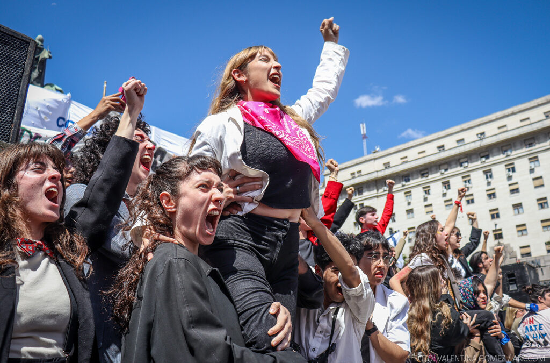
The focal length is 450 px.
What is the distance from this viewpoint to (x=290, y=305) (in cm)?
241

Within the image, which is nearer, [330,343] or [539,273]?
[330,343]

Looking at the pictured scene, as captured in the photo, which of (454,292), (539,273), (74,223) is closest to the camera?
(74,223)

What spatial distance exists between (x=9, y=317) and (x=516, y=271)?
16157 mm

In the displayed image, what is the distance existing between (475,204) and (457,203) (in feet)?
159

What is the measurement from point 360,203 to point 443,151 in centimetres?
1280

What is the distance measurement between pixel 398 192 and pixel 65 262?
58720 mm

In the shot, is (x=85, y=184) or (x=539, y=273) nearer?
(x=85, y=184)

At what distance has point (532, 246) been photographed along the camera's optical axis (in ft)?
150

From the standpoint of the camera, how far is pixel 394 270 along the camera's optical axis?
7242 mm

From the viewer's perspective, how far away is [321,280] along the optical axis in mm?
2924

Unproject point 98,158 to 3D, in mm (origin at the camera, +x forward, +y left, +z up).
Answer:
(3004, 1192, 152)

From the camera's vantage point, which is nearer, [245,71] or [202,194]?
[202,194]

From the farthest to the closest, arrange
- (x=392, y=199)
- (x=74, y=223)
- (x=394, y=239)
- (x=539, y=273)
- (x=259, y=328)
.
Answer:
(x=539, y=273) → (x=394, y=239) → (x=392, y=199) → (x=74, y=223) → (x=259, y=328)

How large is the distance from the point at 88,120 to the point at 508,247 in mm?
49708

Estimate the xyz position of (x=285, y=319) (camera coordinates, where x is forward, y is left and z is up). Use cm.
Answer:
(203, -5, -63)

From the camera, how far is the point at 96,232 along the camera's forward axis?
2301mm

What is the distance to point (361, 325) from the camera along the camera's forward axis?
310 centimetres

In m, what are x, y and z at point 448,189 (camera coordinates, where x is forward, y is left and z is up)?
(53.44, -20.81, -0.90)

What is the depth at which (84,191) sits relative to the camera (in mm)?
2531

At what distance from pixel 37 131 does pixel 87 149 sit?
5.26 metres

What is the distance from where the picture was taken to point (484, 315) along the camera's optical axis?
510 cm

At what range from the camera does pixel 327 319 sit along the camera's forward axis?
10.0 feet
